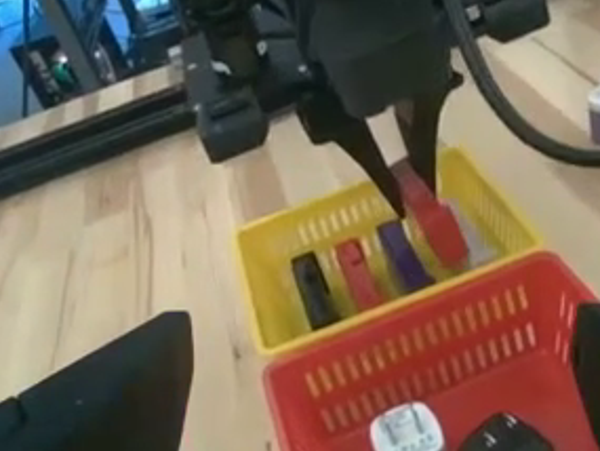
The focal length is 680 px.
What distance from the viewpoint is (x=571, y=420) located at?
316 millimetres

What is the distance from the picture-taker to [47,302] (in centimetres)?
52.9

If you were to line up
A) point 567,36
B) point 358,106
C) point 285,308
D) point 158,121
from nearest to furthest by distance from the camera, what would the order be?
point 358,106 < point 285,308 < point 567,36 < point 158,121

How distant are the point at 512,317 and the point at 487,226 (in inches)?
3.00

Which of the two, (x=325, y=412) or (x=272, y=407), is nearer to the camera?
(x=272, y=407)

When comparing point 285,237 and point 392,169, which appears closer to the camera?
point 392,169

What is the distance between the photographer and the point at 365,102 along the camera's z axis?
0.923 ft

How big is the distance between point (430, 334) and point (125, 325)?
236 mm

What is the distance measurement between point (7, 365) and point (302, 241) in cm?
22.9

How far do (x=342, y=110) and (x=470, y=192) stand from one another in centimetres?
11.9

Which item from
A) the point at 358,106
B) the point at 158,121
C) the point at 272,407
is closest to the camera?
the point at 358,106

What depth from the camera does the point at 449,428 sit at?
331mm

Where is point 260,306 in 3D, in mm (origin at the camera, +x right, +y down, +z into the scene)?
(-21, 44, 374)

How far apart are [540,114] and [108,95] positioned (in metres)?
0.51

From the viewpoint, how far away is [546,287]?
329 mm

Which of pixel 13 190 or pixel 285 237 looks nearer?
pixel 285 237

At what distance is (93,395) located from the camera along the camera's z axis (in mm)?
75

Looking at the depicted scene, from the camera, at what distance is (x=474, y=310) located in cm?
33.1

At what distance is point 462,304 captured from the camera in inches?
12.94

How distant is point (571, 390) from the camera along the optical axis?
32.7 cm

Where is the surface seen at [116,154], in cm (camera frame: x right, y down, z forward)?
(-18.3, -7.1, 69.1)

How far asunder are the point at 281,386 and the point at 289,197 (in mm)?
238

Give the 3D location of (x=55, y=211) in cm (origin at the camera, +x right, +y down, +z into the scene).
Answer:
(-22.5, -1.3, 63.8)
